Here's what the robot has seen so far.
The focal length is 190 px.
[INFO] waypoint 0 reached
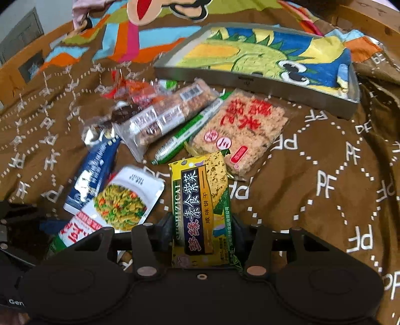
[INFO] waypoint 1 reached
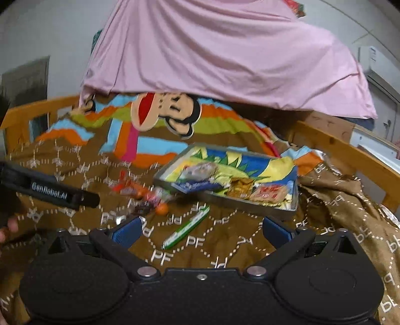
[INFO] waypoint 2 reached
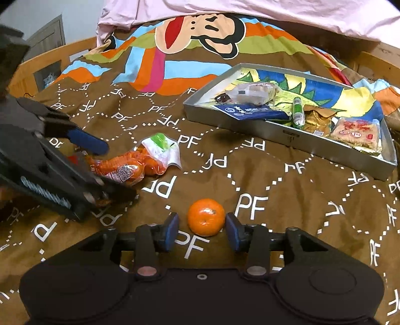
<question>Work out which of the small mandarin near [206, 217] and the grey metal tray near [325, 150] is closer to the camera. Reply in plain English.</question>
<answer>The small mandarin is closest.</answer>
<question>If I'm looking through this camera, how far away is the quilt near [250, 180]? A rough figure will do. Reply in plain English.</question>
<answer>It's about 19 cm away.</answer>
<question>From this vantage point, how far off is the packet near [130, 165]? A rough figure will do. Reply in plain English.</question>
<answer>It's roughly 17 cm from the lens.</answer>
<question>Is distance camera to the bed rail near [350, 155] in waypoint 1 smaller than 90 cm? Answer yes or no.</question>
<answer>yes</answer>
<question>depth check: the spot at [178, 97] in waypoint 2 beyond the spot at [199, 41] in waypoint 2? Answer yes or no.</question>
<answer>no</answer>
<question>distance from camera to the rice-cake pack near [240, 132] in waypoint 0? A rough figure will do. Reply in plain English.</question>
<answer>The camera is 19 cm from the rice-cake pack near [240, 132] in waypoint 0.</answer>
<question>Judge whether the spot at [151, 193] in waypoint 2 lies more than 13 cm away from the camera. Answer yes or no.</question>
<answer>yes</answer>
